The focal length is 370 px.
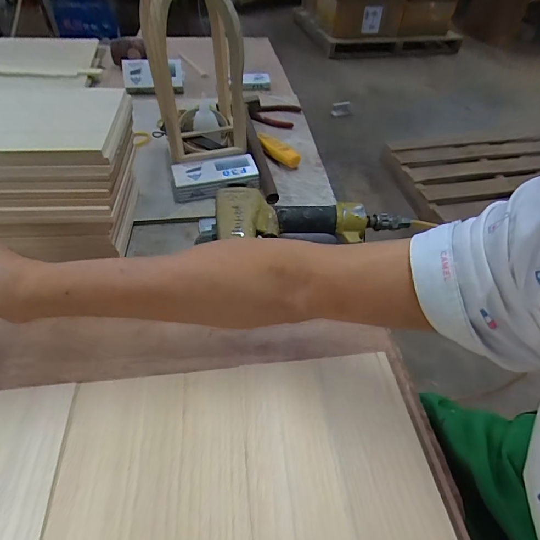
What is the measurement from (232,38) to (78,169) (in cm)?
28.1

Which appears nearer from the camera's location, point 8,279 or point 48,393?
point 8,279

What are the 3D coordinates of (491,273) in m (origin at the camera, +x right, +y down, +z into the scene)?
(0.129, 0.002, 0.216)

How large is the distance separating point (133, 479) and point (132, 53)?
3.082 feet

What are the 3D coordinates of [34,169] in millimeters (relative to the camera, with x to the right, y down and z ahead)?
(-240, -103, 379)

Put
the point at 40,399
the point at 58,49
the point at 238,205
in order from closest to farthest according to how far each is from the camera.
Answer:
the point at 40,399 < the point at 238,205 < the point at 58,49

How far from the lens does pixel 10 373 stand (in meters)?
0.364

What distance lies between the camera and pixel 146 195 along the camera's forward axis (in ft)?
1.916

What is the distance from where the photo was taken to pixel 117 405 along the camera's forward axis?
33.6 cm

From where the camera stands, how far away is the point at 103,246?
44.5 centimetres

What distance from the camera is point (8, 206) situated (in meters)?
0.396

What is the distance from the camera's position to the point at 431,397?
472mm

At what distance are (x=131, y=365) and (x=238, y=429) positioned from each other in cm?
13.1

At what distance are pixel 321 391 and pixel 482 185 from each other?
1.733 metres

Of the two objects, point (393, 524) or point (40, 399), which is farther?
point (40, 399)

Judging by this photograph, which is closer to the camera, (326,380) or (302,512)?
(302,512)

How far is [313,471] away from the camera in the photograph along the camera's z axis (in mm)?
307

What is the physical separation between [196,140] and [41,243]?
12.04 inches

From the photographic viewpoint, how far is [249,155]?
596 millimetres

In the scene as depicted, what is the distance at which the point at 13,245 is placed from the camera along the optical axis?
427 mm

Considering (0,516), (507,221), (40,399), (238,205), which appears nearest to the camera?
(507,221)

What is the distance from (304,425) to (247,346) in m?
0.099

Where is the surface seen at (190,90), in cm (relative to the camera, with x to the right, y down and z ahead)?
(-18.5, -41.5, 85.8)
